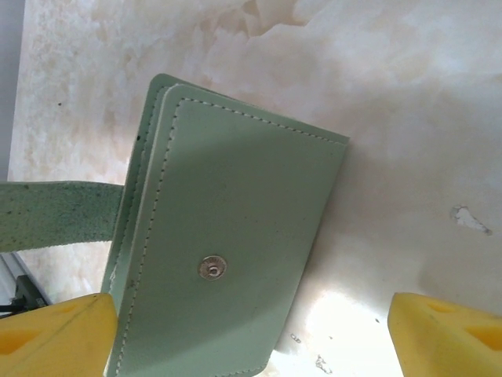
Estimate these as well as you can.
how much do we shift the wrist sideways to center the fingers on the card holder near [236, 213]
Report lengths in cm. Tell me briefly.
0.5 centimetres to the left.
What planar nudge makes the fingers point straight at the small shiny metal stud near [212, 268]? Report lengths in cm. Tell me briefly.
Roughly 1.3 centimetres to the left and 0.7 centimetres up.
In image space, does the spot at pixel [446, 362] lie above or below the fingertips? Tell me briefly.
The spot at pixel [446, 362] appears below the fingertips in the image.
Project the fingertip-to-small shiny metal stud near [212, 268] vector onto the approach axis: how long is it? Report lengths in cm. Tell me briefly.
1.1 centimetres more.
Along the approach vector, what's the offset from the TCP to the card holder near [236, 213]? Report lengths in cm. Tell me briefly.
About 1.7 centimetres, forward only.
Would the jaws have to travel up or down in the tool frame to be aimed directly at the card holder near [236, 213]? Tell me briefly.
Go up.
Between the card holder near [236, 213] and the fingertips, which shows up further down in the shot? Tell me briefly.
In the shot, the fingertips appear further down.
